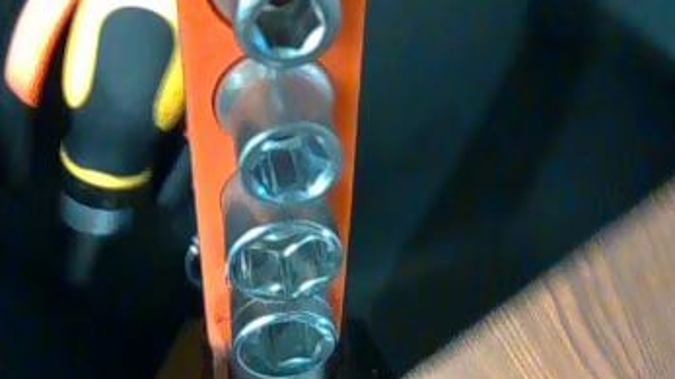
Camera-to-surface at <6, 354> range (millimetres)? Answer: Roughly 159 mm.
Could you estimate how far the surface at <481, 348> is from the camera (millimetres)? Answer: The surface at <481, 348> sits about 292 mm away.
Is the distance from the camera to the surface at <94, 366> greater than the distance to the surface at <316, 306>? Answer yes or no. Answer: Yes
